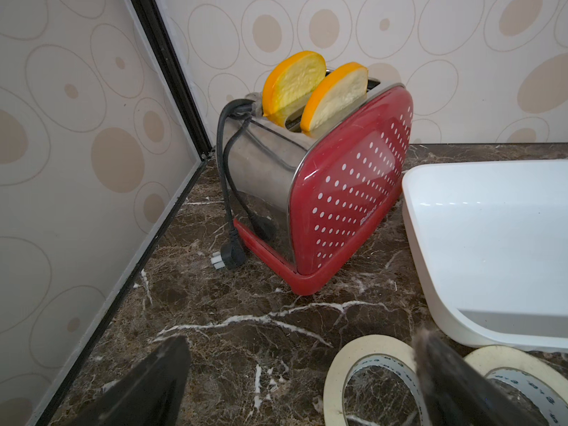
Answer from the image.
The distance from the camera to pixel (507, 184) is 350 mm.
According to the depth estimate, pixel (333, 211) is 260 mm from the camera.
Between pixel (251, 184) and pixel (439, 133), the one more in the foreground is pixel (251, 184).
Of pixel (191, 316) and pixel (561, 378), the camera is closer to pixel (561, 378).
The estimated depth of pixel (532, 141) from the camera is 502 mm.
